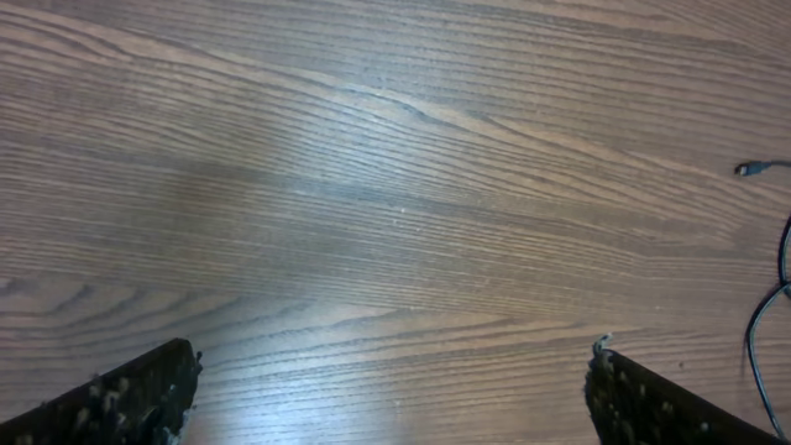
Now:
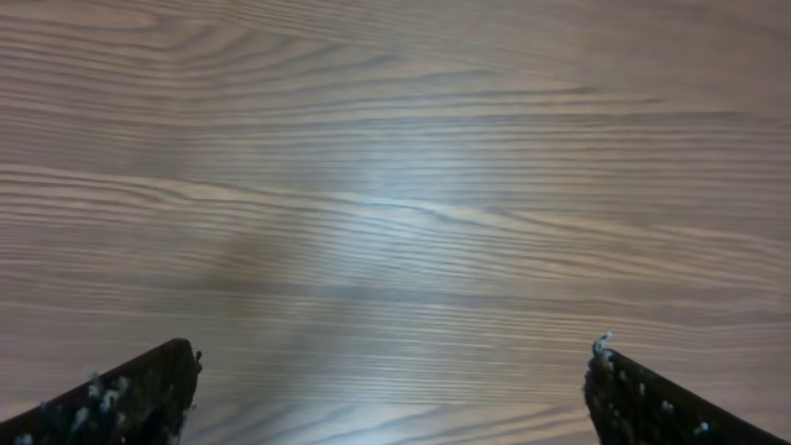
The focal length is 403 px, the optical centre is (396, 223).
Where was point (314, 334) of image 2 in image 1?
[271, 226]
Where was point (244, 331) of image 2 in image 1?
[191, 216]
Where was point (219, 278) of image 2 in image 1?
[163, 154]
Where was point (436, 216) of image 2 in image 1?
[414, 113]
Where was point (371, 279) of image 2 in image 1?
[337, 174]
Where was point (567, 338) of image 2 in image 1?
[529, 254]
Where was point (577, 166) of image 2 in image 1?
[568, 78]
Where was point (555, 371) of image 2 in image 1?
[512, 285]
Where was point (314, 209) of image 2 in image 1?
[278, 87]
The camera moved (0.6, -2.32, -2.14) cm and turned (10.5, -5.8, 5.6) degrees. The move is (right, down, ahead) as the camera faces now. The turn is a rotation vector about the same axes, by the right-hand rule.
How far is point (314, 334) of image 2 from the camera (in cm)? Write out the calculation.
Match in image 1: (271, 226)
Lens distortion: small
Corrected for the turn = (271, 226) rotated by (-10.5, 5.8, -5.6) degrees = (317, 310)
Parallax in y = 310 - 334 = -24 px
Pixels from centre = 310 - 223 = 87 px
Depth = (focal length × move down - pixels from centre × move ahead) / parallax = (403 × (-2.32) - 87 × (-2.14)) / (-24) = (-934.96 - (-186.18)) / (-24) = -748.78 / (-24) = 31.2 cm
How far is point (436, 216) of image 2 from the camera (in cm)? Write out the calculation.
Match in image 1: (414, 113)
Lens distortion: small
Corrected for the turn = (414, 113) rotated by (-10.5, 5.8, -5.6) degrees = (447, 186)
Parallax in y = 186 - 216 = -30 px
Pixels from centre = 186 - 223 = -37 px
Depth = (focal length × move down - pixels from centre × move ahead) / parallax = (403 × (-2.32) - (-37) × (-2.14)) / (-30) = (-934.96 - 79.18) / (-30) = -1014.14 / (-30) = 33.8 cm
